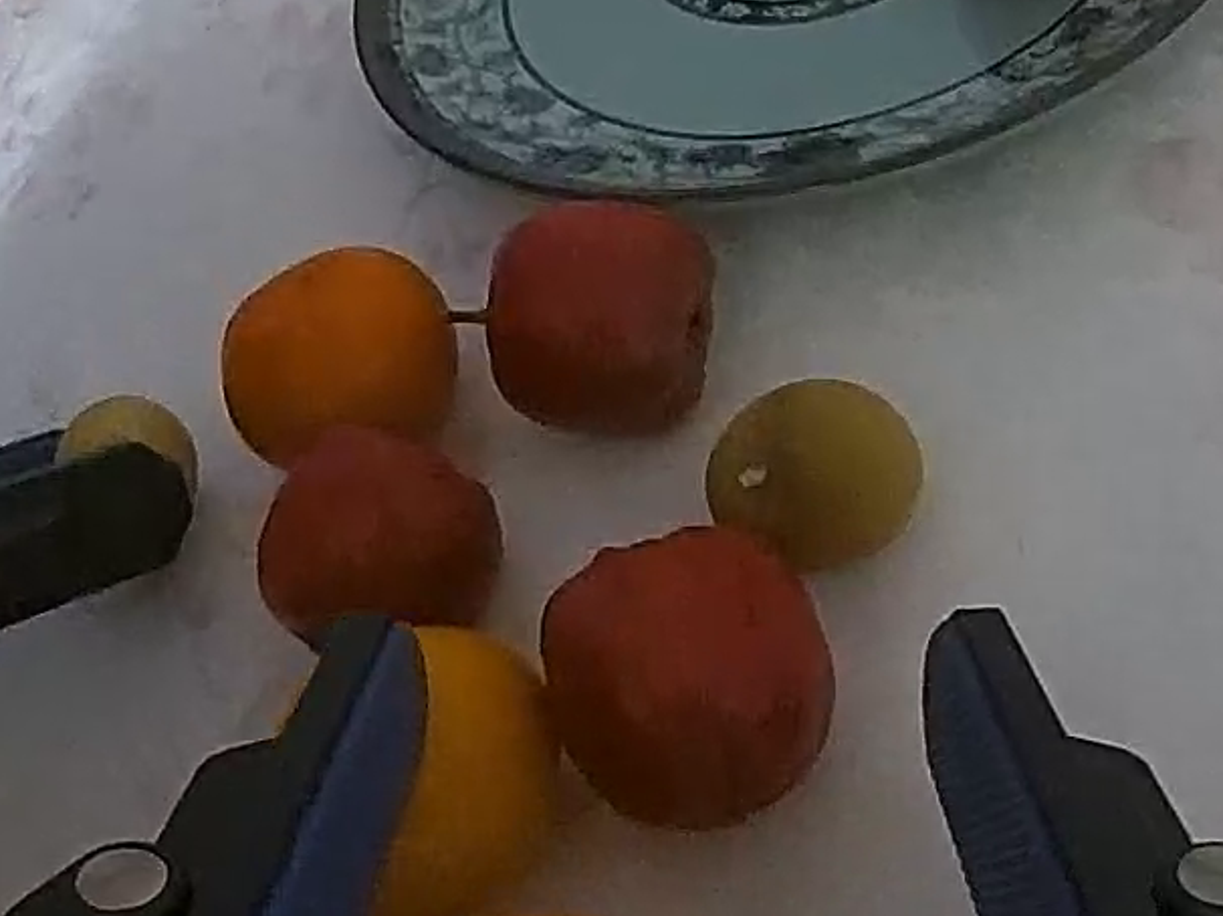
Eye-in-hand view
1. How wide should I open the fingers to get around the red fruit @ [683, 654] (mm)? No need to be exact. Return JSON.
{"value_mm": 31}
